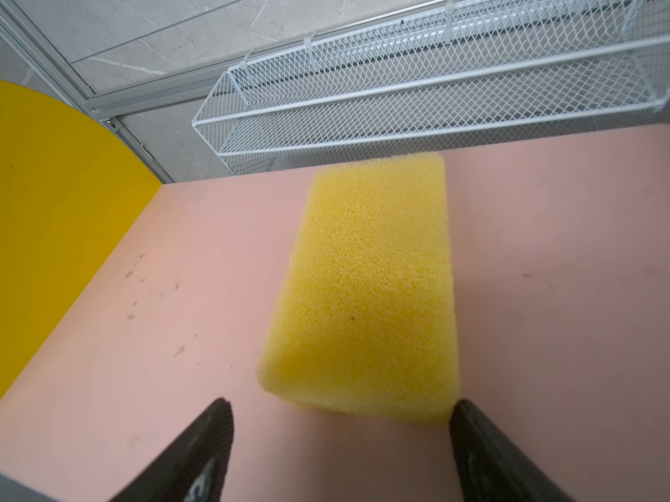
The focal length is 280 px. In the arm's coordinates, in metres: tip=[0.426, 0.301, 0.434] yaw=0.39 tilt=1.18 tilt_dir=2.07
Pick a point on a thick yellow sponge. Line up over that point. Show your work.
Thick yellow sponge: at (368, 282)
Spot straight below the gripper: (347, 412)
Error right in the image ~ 0.012 m
Error up in the image ~ 0.039 m
Image right, in the arm's axes = (cos(yaw), sin(yaw)) = (cos(0.39), sin(0.39)) = (0.925, 0.380)
Image up, in the arm's axes = (-sin(yaw), cos(yaw)) = (-0.380, 0.925)
Move = error right * image right + error up * image up = 0.012 * (0.925, 0.380) + 0.039 * (-0.380, 0.925) = (-0.004, 0.041) m
Target = tip + move = (0.426, 0.301) + (-0.004, 0.041) = (0.422, 0.342) m
Length of the move = sqrt((-0.004)**2 + 0.041**2) = 0.041 m
Already lined up (within 0.02 m)? 0.041 >= 0.02, so no
